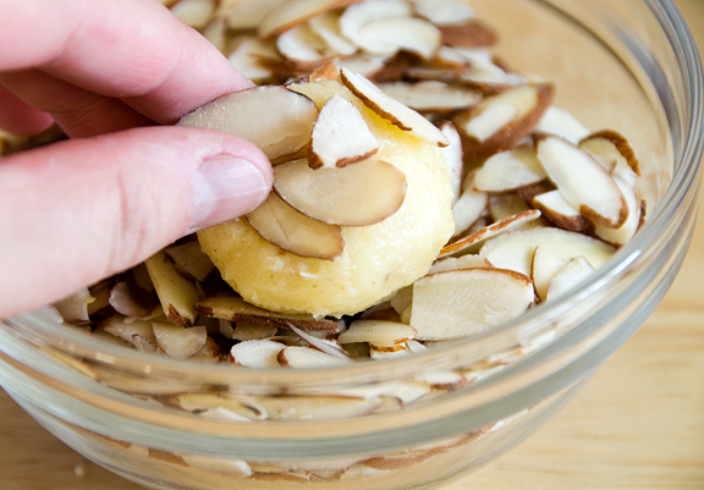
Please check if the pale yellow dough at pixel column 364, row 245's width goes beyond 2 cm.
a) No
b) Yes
b) Yes
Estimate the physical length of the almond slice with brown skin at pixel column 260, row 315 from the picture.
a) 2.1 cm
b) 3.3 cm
a) 2.1 cm
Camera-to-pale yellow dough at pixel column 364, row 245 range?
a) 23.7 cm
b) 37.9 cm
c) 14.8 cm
c) 14.8 cm
